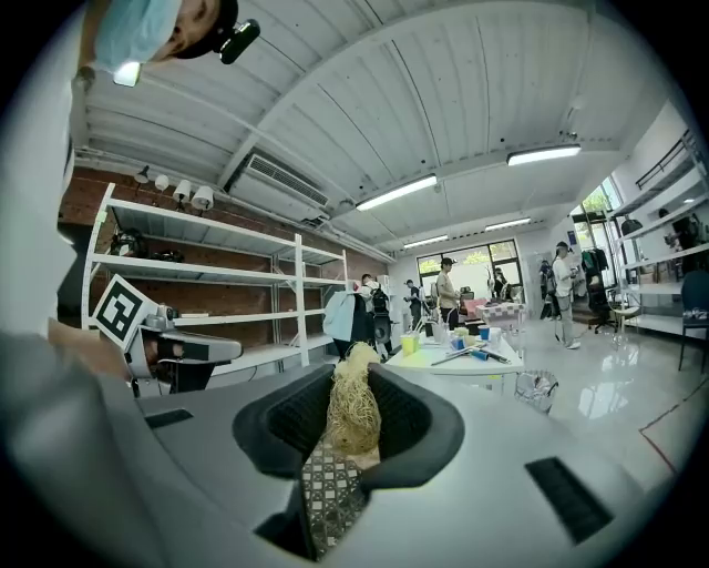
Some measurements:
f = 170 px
(1) closer one? point column 470, row 169 / point column 379, row 274
Solution: Point column 470, row 169
(2) Camera-to-point column 351, row 151 range?
Solution: Approx. 1.80 m
(3) How far would I have to move to get from point column 318, row 286 to point column 401, row 293 in a straight line?
Solution: Approx. 3.44 m
(4) Tell me the distance from the viewpoint to point column 401, row 293.
Solution: Approx. 5.49 m
(5) Compute the depth of point column 229, row 221 in camera coordinates.
Solution: Approx. 1.90 m
(6) Going by depth from the camera, is point column 356, row 295 the nearer one relative to point column 318, row 286? Answer yes or no.
Solution: Yes
(7) How far is point column 229, row 221 located from point column 356, row 295?
Solution: Approx. 2.02 m
(8) distance point column 470, row 169 and point column 379, row 274
Solution: Approx. 4.06 m
